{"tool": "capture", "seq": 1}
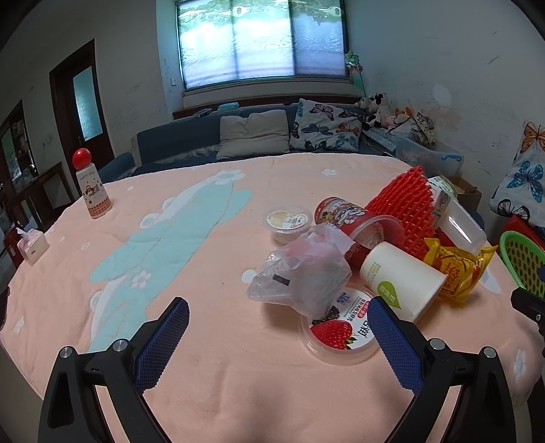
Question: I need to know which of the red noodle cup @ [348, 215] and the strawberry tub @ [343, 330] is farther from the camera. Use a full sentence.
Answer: Between the strawberry tub @ [343, 330] and the red noodle cup @ [348, 215], the one that lies farther from the camera is the red noodle cup.

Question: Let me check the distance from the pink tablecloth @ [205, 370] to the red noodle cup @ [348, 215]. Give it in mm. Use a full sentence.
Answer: In the real scene, the pink tablecloth @ [205, 370] and the red noodle cup @ [348, 215] are separated by 224mm, point to point.

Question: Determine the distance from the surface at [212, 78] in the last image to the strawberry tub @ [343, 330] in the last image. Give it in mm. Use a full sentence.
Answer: distance from the surface at [212, 78] in the last image to the strawberry tub @ [343, 330] in the last image is roughly 2872mm

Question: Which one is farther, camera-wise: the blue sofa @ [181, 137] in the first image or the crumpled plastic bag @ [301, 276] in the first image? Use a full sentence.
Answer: Between the blue sofa @ [181, 137] in the first image and the crumpled plastic bag @ [301, 276] in the first image, the greater distance from the camera belongs to the blue sofa.

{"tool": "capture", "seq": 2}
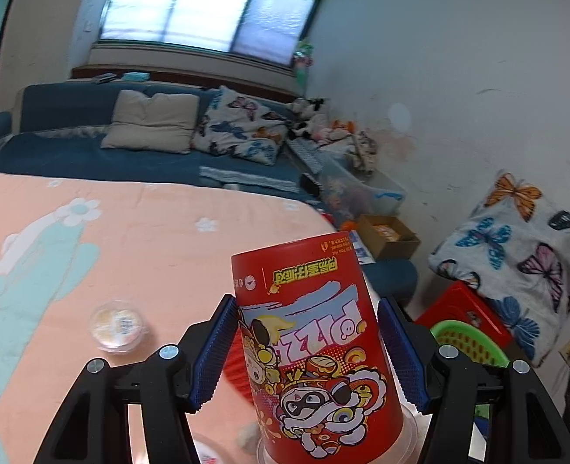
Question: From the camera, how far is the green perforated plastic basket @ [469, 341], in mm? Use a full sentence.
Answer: The green perforated plastic basket @ [469, 341] appears at a camera distance of 447mm.

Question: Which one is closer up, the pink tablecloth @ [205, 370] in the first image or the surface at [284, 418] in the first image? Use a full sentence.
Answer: The pink tablecloth @ [205, 370] in the first image and the surface at [284, 418] in the first image differ in depth, and the closer of them is the surface at [284, 418] in the first image.

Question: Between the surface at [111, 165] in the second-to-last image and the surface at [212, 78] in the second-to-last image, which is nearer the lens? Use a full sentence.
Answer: Between the surface at [212, 78] in the second-to-last image and the surface at [111, 165] in the second-to-last image, the one that comes first in depth is the surface at [111, 165] in the second-to-last image.

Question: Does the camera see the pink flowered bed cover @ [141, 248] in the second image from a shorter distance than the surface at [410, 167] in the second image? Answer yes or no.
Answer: yes

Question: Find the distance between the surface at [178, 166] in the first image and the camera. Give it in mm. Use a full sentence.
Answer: Relative to the camera, the surface at [178, 166] in the first image sits at a depth of 1748mm.

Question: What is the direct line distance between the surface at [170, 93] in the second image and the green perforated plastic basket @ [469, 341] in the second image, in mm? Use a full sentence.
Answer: Measured in 3D, the distance from the surface at [170, 93] in the second image to the green perforated plastic basket @ [469, 341] in the second image is 1992mm.

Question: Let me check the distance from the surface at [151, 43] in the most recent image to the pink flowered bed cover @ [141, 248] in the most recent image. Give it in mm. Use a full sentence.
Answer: The 3D distance between the surface at [151, 43] in the most recent image and the pink flowered bed cover @ [141, 248] in the most recent image comes to 2409mm.

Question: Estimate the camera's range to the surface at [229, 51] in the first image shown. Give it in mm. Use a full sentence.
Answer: The surface at [229, 51] in the first image shown lies at roughly 2047mm from the camera.

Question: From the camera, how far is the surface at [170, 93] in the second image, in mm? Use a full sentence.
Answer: The picture puts the surface at [170, 93] in the second image at a depth of 1535mm.

